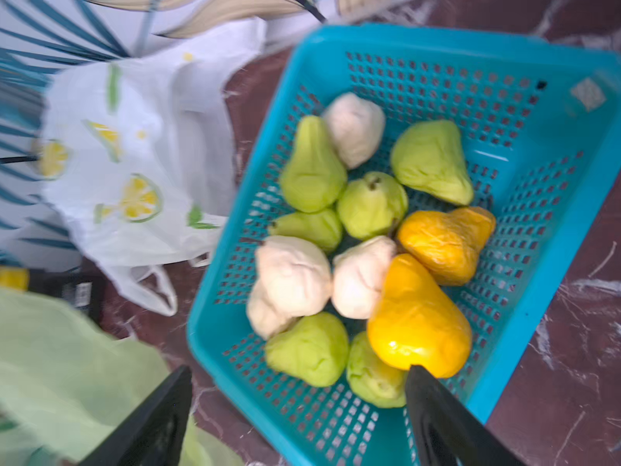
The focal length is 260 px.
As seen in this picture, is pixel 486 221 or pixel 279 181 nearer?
pixel 486 221

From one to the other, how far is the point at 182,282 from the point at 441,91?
0.45 m

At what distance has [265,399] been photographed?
10.21 inches

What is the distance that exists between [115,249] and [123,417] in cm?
24.9

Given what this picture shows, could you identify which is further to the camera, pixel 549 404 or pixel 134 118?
pixel 134 118

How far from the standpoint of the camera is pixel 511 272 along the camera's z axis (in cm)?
20.4

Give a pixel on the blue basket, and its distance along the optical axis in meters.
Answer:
[536, 48], 0.188 meters

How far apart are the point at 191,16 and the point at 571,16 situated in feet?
1.55

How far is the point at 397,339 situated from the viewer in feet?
0.66

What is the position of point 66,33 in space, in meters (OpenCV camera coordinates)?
(-0.411, -0.313, 0.415)

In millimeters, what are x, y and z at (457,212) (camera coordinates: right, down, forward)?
(142, -19, 260)

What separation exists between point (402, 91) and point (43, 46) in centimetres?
62.0

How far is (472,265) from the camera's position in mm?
238

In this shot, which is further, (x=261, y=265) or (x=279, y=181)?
(x=279, y=181)

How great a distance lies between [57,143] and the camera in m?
0.40

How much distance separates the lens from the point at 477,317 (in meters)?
0.22

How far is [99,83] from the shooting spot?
321 mm

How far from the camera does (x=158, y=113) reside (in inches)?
12.70

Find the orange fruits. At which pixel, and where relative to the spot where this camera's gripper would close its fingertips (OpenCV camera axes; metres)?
(419,318), offset (0.084, 0.009, 0.102)
